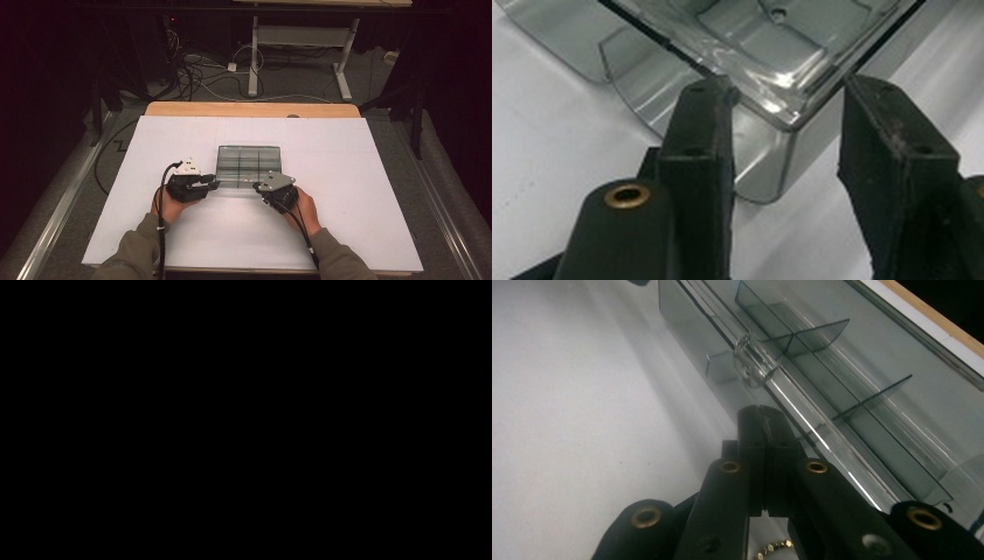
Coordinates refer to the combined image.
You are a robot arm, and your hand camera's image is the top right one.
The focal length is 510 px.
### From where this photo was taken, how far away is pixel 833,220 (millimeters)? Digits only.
138

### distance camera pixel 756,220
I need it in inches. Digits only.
5.4

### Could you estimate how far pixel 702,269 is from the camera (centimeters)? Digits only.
8.3

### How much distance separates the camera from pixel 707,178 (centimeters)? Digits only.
7.7

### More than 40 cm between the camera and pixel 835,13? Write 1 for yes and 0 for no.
0

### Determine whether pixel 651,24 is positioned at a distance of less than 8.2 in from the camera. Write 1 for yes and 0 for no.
1

